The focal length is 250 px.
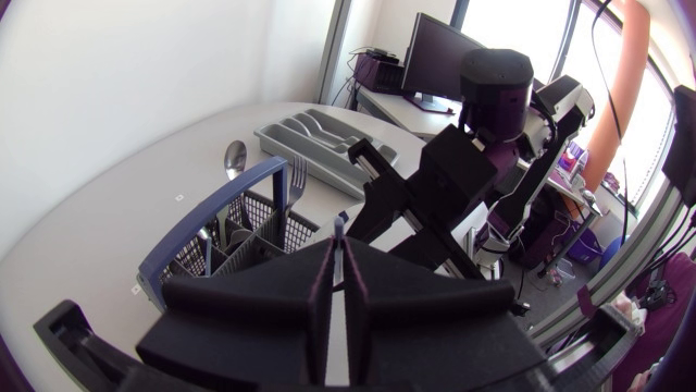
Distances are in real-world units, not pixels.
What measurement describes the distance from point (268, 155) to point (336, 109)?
491 mm

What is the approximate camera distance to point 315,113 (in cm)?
84.6

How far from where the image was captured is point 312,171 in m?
0.61

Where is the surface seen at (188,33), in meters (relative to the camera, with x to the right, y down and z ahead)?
(-0.441, -0.426, 0.539)

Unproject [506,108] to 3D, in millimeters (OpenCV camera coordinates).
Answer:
(119, -49, 140)

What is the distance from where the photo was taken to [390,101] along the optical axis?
4.442 feet

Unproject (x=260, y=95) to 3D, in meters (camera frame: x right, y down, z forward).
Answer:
(-0.342, -0.364, 1.014)

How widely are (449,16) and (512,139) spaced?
2.27 m

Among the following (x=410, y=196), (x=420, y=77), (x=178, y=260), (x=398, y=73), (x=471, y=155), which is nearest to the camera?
(x=471, y=155)

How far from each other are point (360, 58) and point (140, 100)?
1.29 meters

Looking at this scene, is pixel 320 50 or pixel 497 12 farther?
pixel 497 12

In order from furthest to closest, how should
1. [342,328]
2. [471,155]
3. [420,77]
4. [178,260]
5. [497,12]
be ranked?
1. [497,12]
2. [420,77]
3. [342,328]
4. [178,260]
5. [471,155]

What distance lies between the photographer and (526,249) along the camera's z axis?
140.0cm

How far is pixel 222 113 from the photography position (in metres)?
0.81

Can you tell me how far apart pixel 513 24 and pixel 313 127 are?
2287mm

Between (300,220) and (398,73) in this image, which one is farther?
(398,73)

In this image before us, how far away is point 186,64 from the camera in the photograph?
59.5 centimetres

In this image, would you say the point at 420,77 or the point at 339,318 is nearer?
the point at 339,318

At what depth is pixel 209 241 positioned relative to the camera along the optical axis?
283 millimetres

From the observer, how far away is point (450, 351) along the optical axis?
0.104 feet

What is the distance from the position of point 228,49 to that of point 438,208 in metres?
0.86

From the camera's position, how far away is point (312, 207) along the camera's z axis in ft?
1.76

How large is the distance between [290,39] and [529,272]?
7.557 feet
